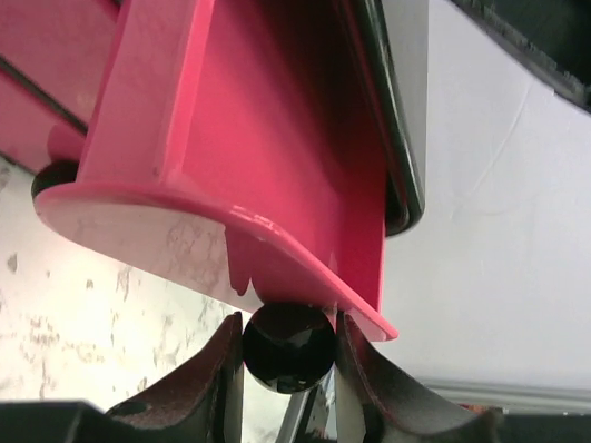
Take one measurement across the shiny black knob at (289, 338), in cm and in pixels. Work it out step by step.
Real size ≈ 2.7 cm
Endpoints: (289, 303), (289, 393)
Apparent size = 393 - 303 = 90 px
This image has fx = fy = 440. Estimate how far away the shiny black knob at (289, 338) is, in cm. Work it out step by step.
Distance = focal length × real size / apparent size = 440 × 2.7 / 90 = 13.2 cm
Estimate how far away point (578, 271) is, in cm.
61.3
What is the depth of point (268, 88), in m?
0.173
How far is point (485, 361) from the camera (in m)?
0.789
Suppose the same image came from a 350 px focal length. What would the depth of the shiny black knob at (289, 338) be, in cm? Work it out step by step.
Distance = focal length × real size / apparent size = 350 × 2.7 / 90 = 10.5 cm
